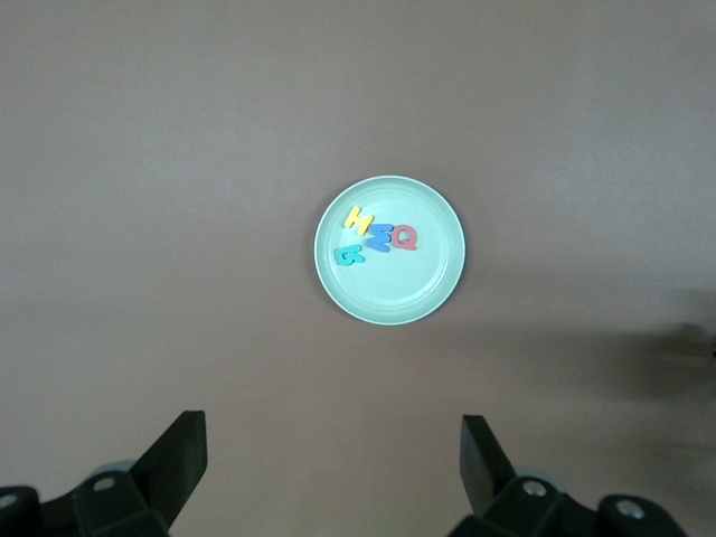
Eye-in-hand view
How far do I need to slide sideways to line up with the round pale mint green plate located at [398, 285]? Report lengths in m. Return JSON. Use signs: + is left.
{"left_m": -0.061}
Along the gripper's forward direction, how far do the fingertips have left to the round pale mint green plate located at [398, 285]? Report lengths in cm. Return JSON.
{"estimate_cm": 44.0}
